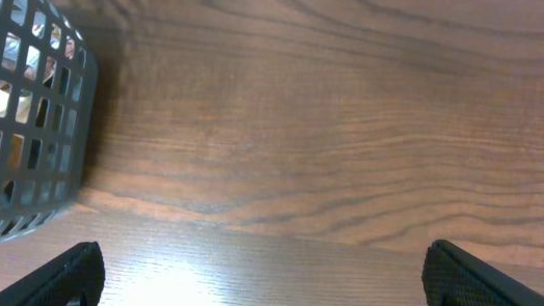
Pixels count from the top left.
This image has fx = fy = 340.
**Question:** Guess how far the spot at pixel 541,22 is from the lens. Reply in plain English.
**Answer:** That's 36.6 cm.

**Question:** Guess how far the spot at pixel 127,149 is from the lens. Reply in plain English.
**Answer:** That's 37.6 cm.

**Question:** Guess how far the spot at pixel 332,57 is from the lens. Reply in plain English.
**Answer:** That's 37.5 cm.

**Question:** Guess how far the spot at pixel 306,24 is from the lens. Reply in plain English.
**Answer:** That's 38.1 cm.

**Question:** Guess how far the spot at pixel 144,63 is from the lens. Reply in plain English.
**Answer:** That's 38.6 cm.

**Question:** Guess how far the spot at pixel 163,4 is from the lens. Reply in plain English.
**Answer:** That's 39.4 cm.

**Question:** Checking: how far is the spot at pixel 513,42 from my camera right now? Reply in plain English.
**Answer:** Looks like 36.6 cm.

